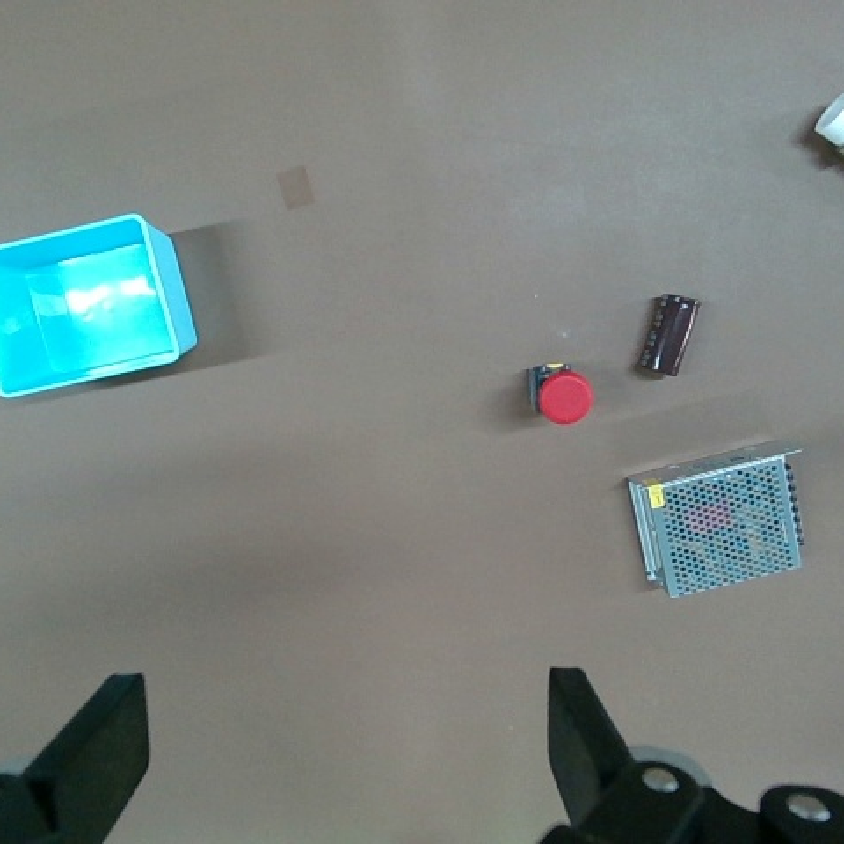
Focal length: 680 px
In image terms, is the red button left of the end effector? Write 1 for yes and 0 for no.
0

In the direction the gripper is pointing, how far off is the red button? In millimeters, please. Digits only.
337

in my own camera frame should I move up or down so I'm pointing straight at the red button
up

